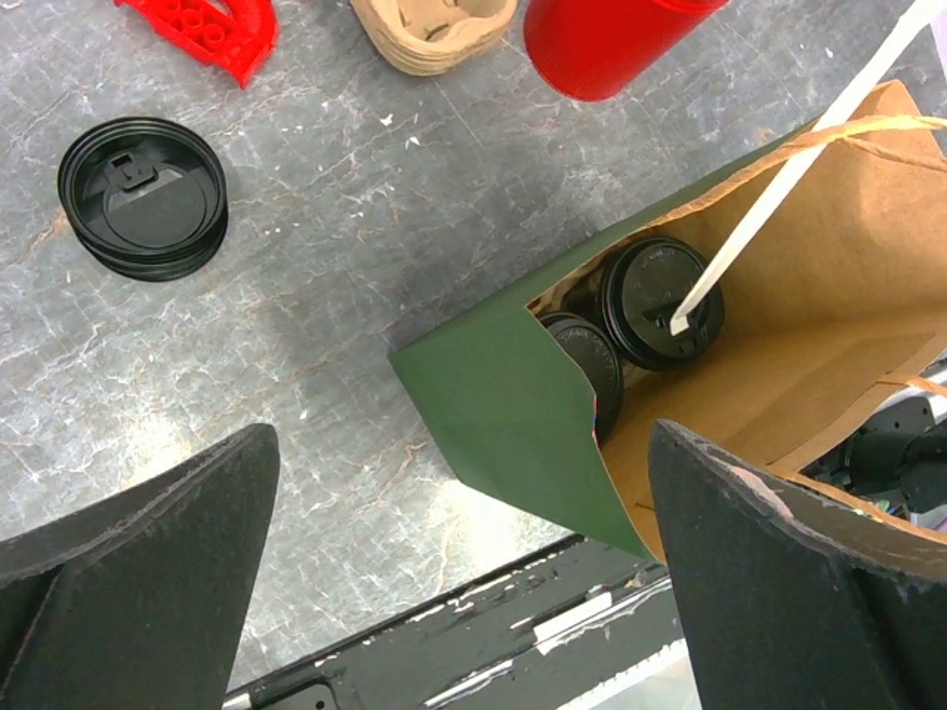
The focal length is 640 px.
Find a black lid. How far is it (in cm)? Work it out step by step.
Position in the image: (142, 188)
Edge pixels: (142, 119), (142, 280)
Span in the image = 280 − 119 = 161 px
Actual span ≈ 10.0 cm
Distance from the camera = focal length × actual span ÷ span in the image = 640 × 10.0 ÷ 161 = 39.8 cm
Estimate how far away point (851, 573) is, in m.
0.07
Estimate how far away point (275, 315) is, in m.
0.45
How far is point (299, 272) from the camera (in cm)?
45.7
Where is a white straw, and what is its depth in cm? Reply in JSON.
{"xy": [895, 40], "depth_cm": 23.2}
